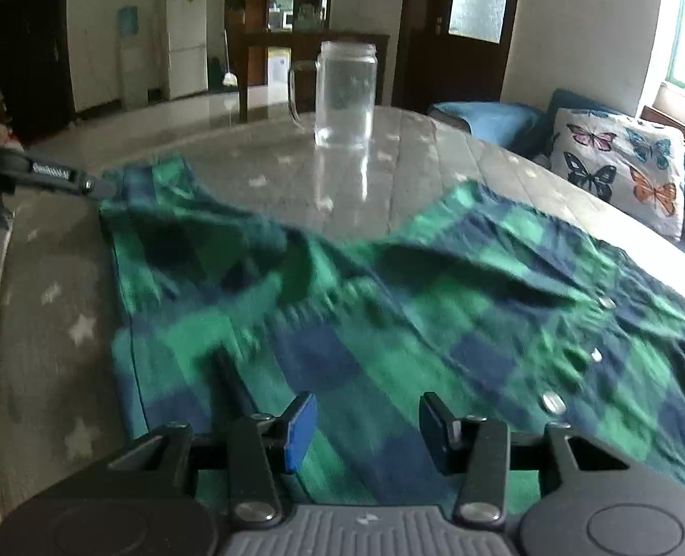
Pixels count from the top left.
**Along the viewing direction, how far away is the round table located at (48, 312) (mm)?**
234 mm

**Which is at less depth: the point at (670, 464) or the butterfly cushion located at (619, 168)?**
the point at (670, 464)

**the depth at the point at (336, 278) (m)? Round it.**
0.24 m

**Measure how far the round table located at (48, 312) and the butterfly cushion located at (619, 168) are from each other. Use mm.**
1650 mm

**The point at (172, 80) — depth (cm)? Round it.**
356 cm

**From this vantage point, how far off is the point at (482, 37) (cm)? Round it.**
210 cm

